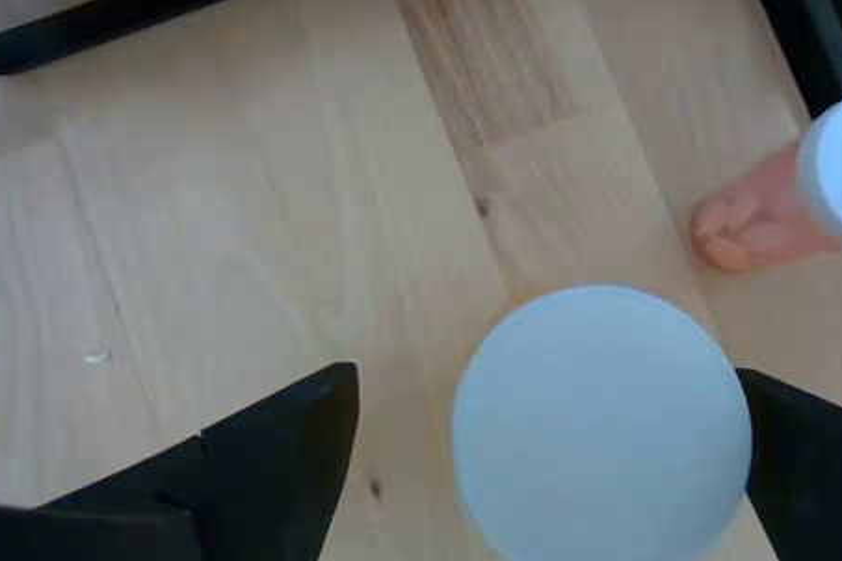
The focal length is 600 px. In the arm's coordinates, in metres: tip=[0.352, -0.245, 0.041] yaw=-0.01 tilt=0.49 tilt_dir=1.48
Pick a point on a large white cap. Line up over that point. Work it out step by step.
Large white cap: pixel (605, 428)
Where the gripper would land: (544, 398)
Offset right in the image ≈ 0.005 m
Offset up in the image ≈ -0.004 m
Image right, in the arm's axes = (cos(yaw), sin(yaw)) = (cos(-0.01), sin(-0.01)) = (1.000, -0.010)
Image up, in the arm's axes = (-sin(yaw), cos(yaw)) = (0.010, 1.000)
Move = offset right × image right + offset up × image up = 0.005 × (1.000, -0.010) + (-0.004) × (0.010, 1.000) = (0.005, -0.004) m
Target = tip + move = (0.352, -0.245) + (0.005, -0.004) = (0.357, -0.249) m
Distance to move = √(0.005² + (-0.004)²) = 0.006 m
Lined up already (within 0.02 m)? 0.006 < 0.02, so yes
